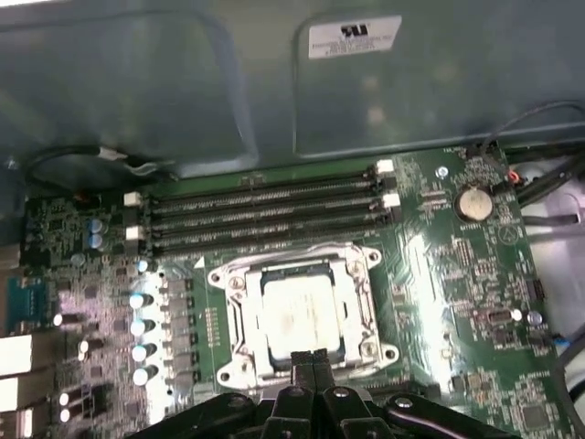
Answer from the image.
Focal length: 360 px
- Depth to pixel <496, 234>, please.
- around 22.0 centimetres
- Find the green motherboard and give the pixel.
- <457, 275>
- Can you tell how far pixel <253, 303> is from the camera?
- around 20.5 centimetres
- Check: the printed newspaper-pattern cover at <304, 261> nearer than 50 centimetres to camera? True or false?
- I don't see a printed newspaper-pattern cover.
